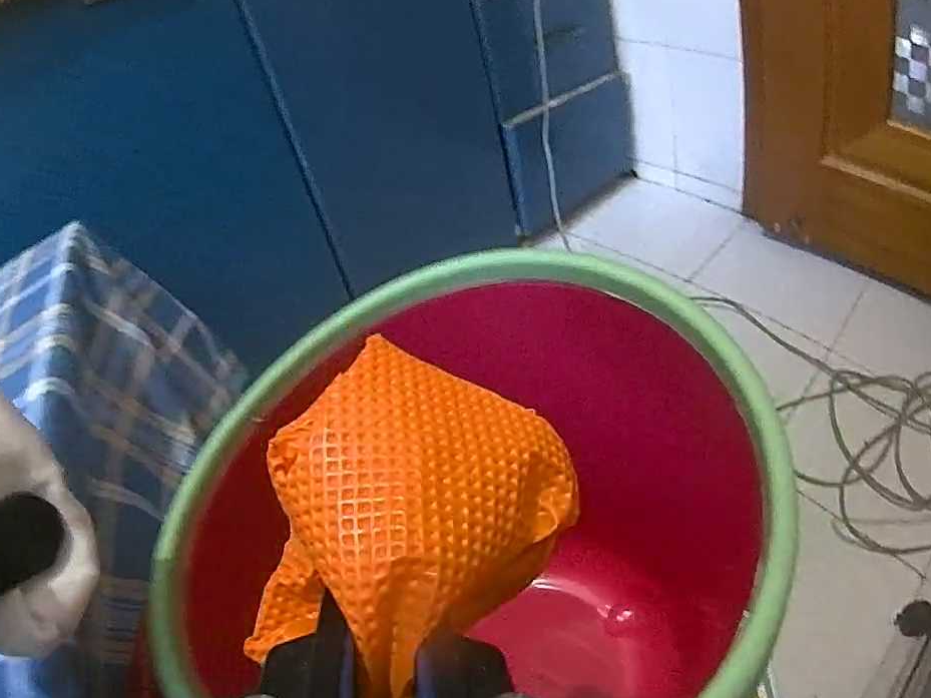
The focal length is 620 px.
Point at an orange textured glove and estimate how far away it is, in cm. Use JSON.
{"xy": [425, 491], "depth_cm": 10.9}
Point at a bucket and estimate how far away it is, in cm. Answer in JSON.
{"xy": [647, 627], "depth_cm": 37.5}
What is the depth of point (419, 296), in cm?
29.1
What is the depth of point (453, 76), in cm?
86.4
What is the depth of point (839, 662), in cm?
53.6
